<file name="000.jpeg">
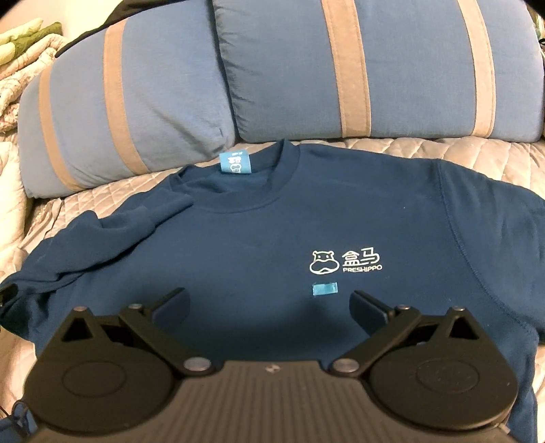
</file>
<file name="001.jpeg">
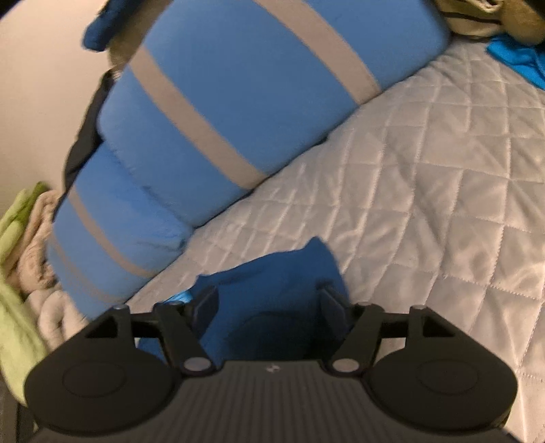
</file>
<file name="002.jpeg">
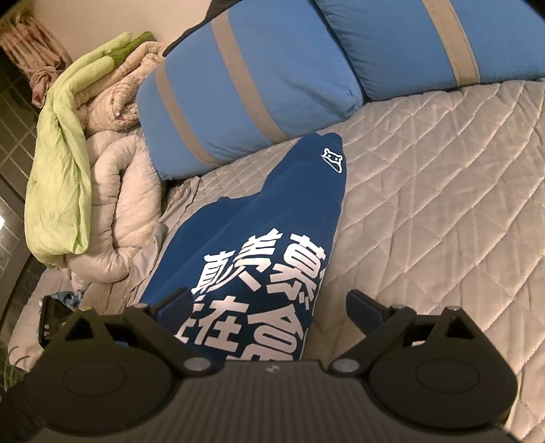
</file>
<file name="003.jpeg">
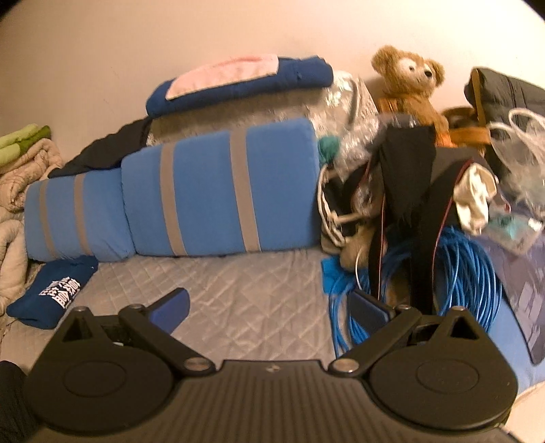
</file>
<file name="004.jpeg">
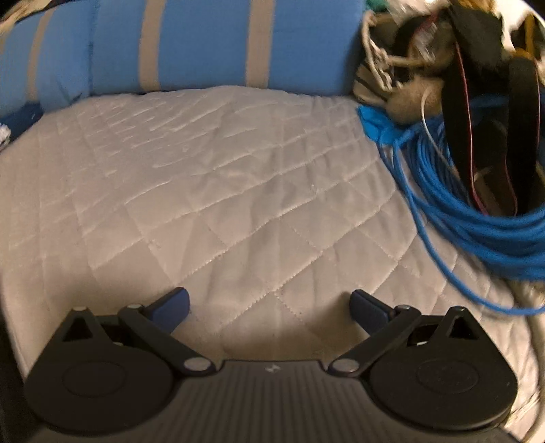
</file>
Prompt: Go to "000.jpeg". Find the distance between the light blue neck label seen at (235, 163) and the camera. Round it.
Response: The distance between the lens and the light blue neck label seen at (235, 163) is 31 centimeters.

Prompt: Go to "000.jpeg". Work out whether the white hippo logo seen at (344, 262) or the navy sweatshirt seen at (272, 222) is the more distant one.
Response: Of the pair the white hippo logo seen at (344, 262) and the navy sweatshirt seen at (272, 222), the one farther out is the navy sweatshirt.

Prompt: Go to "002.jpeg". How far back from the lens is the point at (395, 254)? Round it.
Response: The picture puts the point at (395, 254) at a depth of 20 centimeters.

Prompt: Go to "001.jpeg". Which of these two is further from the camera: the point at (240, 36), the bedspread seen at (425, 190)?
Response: Of the point at (240, 36) and the bedspread seen at (425, 190), the more distant from the viewpoint is the point at (240, 36).

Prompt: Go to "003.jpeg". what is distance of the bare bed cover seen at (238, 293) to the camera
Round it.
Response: As far as I can tell, the bare bed cover seen at (238, 293) is 55 centimeters from the camera.

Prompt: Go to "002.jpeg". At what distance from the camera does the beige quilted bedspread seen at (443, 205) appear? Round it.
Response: The z-distance from the camera to the beige quilted bedspread seen at (443, 205) is 20 centimeters.

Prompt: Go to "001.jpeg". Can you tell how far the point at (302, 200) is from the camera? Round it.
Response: Along the camera's viewing axis, the point at (302, 200) is 31 centimeters out.

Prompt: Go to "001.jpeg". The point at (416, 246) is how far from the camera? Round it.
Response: The point at (416, 246) has a depth from the camera of 17 centimeters.

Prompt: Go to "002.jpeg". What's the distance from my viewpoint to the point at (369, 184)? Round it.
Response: The estimated depth of the point at (369, 184) from the camera is 27 centimeters.

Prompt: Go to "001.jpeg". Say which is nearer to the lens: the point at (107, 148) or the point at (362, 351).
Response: Measured from the camera, the closer of the point at (107, 148) and the point at (362, 351) is the point at (362, 351).

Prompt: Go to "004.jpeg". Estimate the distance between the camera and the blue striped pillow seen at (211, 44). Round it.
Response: In camera coordinates, the blue striped pillow seen at (211, 44) has a depth of 34 centimeters.

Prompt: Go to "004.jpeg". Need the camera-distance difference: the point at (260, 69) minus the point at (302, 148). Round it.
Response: Relative to the camera, the point at (260, 69) is deeper than the point at (302, 148) by 9 centimeters.

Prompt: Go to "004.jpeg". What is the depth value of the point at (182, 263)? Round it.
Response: The picture puts the point at (182, 263) at a depth of 17 centimeters.

